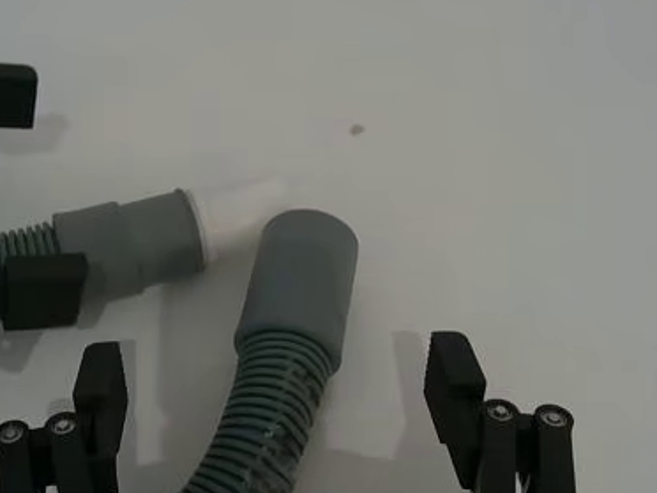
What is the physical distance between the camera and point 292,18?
228mm

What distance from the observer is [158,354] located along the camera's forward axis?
16.9 cm

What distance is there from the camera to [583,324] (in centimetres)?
16.9

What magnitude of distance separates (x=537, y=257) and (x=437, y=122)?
0.049 m

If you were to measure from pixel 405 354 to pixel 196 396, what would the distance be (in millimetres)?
51

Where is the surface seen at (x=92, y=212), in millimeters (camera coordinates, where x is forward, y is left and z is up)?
(165, 57, 8)

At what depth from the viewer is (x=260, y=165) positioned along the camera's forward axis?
19.9 cm

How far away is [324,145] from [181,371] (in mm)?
76

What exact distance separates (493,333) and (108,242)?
0.308 feet

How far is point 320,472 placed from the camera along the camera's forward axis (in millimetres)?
155

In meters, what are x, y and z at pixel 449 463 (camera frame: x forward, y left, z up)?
(0.157, -0.027, -0.049)

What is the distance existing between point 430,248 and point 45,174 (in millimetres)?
113

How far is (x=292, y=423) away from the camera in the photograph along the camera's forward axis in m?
0.134

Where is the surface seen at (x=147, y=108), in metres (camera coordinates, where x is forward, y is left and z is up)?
(0.210, 0.055, 0.042)

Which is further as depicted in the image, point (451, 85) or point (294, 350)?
point (451, 85)

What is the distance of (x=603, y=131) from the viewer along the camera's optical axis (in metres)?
0.199

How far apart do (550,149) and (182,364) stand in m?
0.113

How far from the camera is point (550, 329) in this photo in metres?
0.169

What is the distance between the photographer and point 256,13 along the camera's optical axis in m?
0.230

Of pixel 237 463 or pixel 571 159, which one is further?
pixel 571 159
